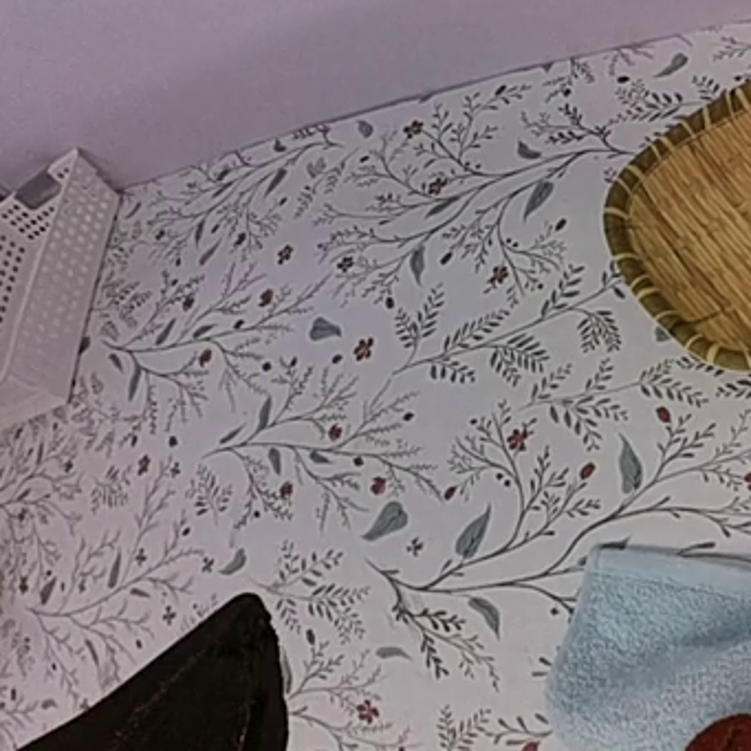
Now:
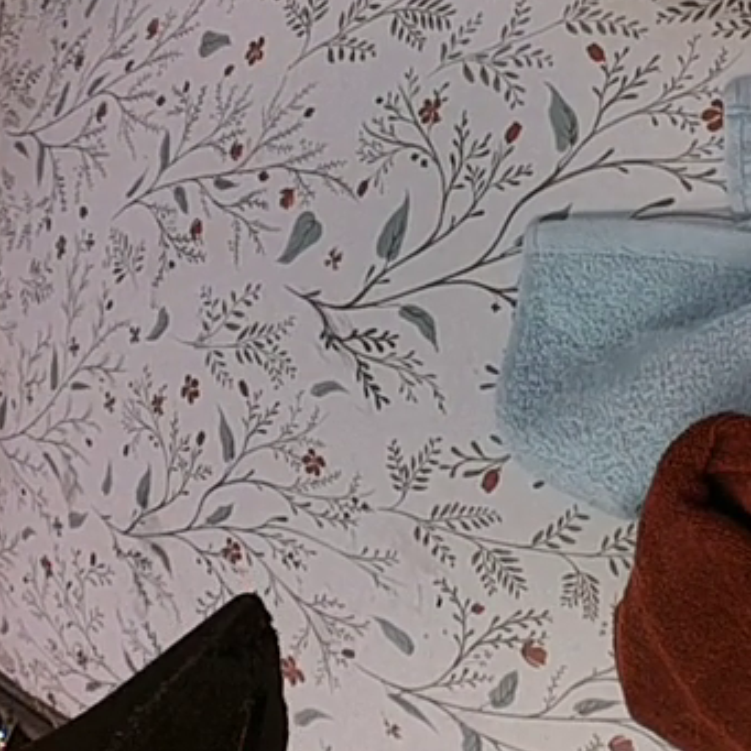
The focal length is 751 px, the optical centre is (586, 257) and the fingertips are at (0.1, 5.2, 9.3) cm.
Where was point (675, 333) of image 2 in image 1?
[705, 651]
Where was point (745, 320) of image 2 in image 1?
out of view
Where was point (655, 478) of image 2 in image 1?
out of view
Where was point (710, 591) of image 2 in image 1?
out of view
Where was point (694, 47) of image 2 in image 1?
[745, 420]
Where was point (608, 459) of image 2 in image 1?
[642, 742]
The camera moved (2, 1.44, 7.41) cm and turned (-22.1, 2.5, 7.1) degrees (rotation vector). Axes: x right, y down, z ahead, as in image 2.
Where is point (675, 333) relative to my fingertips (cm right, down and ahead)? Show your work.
In image 1: (705, 651)
Lens distortion: too large to triangulate
Depth by eye ≈ 26.4 cm
Right of the camera = (x − centre x) × depth / focal length = (675 − 586) × 26.4 / 751 = 3.1 cm
Down from the camera = (y − centre y) × depth / focal length = (333 − 257) × 26.4 / 751 = 2.7 cm
Offset = (right, down, depth) − fingertips = (3.1, 2.7, 26.4) − (0.1, 5.2, 9.3) = (3.0, -2.5, 17.1) cm
Between the fingers? no
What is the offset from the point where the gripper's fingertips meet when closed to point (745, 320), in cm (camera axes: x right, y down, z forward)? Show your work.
In image 1: out of view, so can't triangulate
Depth by eye ≈ 22.1 cm
Right of the camera = (x − centre x) × depth / focal length = (745 − 586) × 22.1 / 751 = 4.7 cm
Down from the camera = (y − centre y) × depth / focal length = (320 − 257) × 22.1 / 751 = 1.9 cm
Offset = (right, down, depth) − fingertips = (4.7, 1.9, 22.1) − (0.1, 5.2, 9.3) = (4.6, -3.3, 12.8) cm
Between the fingers? no
